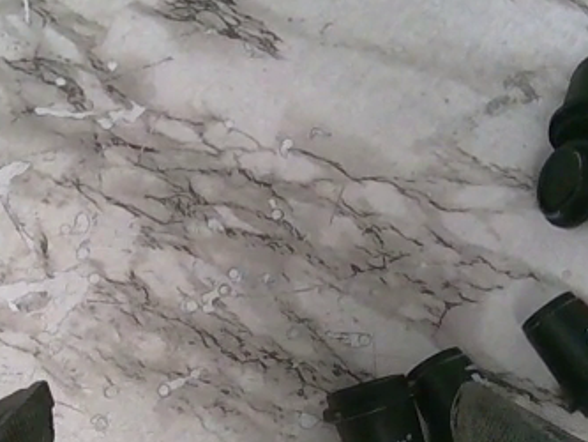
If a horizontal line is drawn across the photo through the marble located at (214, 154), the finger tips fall below it.
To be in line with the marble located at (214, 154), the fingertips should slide 1.6 centimeters left.
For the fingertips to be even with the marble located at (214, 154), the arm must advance 16.6 centimeters.
